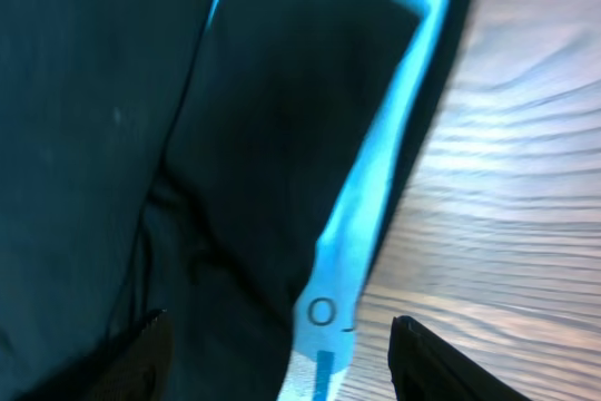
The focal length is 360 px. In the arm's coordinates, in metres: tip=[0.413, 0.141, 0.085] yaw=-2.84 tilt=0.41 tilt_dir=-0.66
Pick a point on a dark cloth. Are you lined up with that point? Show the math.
Dark cloth: at (131, 191)
Going straight down, the gripper lands at: (318, 254)
Offset right in the picture ≈ -0.083 m
Offset up in the picture ≈ 0.029 m
Picture right, in the arm's axes = (cos(yaw), sin(yaw)) = (cos(-2.84), sin(-2.84)) = (-0.955, -0.297)
Picture up, in the arm's axes = (-sin(yaw), cos(yaw)) = (0.297, -0.955)
Move = offset right * picture right + offset up * picture up = -0.083 * (-0.955, -0.297) + 0.029 * (0.297, -0.955) = (0.088, -0.003) m
Goal = tip + move = (0.413, 0.141) + (0.088, -0.003) = (0.501, 0.138) m
Length of the move = sqrt(0.088^2 + (-0.003)^2) = 0.088 m
Lined up (within 0.02 m)? 0.088 >= 0.02, so no
